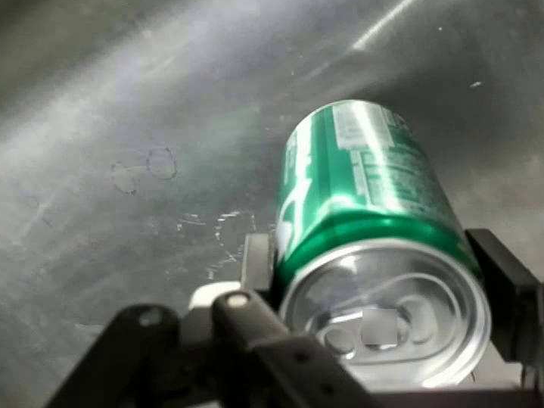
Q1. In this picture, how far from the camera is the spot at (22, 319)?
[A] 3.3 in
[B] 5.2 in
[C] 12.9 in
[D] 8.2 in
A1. [C] 12.9 in

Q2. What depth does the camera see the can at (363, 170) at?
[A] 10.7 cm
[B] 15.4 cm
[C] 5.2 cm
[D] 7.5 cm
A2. [B] 15.4 cm

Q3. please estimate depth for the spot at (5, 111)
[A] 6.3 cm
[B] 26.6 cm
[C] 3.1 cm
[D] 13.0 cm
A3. [B] 26.6 cm

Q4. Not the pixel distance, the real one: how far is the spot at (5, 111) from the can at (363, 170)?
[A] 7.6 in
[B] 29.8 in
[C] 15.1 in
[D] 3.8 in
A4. [A] 7.6 in

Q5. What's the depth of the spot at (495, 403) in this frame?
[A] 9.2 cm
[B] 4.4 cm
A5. [A] 9.2 cm

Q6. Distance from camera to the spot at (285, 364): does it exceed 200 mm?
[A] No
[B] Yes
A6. [A] No

